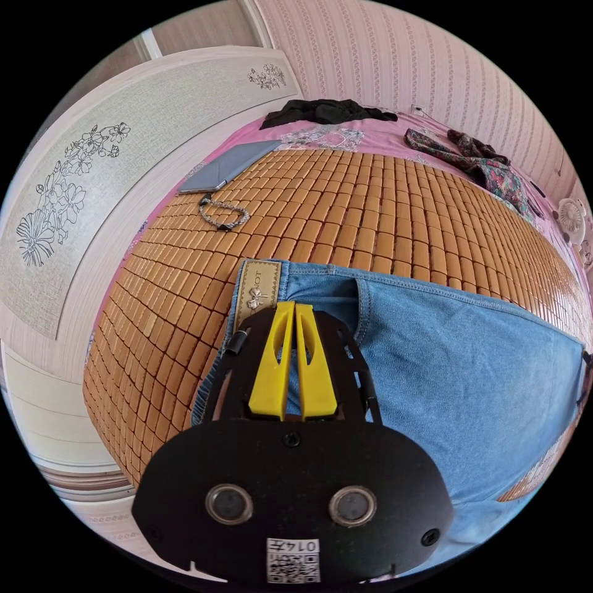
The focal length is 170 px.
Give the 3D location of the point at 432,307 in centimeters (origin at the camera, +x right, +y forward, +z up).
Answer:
(13.2, 14.3, -0.4)

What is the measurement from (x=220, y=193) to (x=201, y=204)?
4.6cm

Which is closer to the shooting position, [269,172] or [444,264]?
[444,264]

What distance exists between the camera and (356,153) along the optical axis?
0.940 feet

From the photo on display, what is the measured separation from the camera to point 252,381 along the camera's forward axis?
6.9 centimetres

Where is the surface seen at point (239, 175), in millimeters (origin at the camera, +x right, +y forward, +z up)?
(-129, 307, 276)

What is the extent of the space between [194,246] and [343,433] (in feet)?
0.94

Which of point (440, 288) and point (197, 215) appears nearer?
point (440, 288)

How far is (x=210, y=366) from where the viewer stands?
6.24 inches

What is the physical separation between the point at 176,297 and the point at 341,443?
24.6 cm

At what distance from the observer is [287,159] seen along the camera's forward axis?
30.7 cm

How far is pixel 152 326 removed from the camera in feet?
0.63

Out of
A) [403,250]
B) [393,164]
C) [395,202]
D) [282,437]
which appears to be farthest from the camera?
[393,164]

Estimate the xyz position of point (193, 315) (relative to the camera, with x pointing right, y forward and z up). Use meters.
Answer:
(-0.127, 0.186, -0.016)

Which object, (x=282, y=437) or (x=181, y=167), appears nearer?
(x=282, y=437)

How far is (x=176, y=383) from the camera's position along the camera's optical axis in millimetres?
156

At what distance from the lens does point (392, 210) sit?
7.82 inches

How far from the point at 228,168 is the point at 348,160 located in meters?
0.27

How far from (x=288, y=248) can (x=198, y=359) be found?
0.16 meters

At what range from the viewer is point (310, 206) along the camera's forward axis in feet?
0.73

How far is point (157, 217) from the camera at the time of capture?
1.025 feet

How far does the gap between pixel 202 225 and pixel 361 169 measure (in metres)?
0.30

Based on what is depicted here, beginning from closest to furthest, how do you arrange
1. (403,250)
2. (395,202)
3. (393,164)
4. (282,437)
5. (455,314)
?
(282,437)
(455,314)
(403,250)
(395,202)
(393,164)
